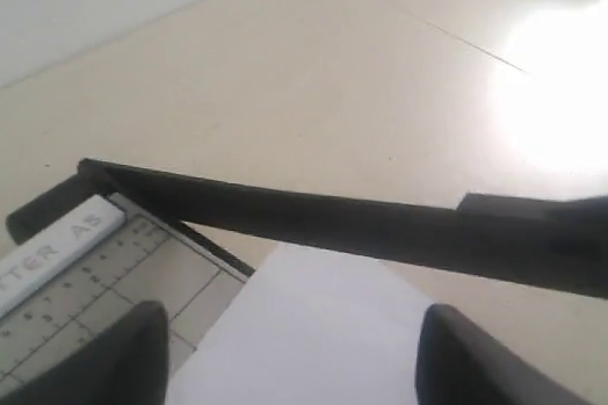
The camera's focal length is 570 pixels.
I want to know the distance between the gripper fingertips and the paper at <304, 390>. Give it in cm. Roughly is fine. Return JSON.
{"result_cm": 12}
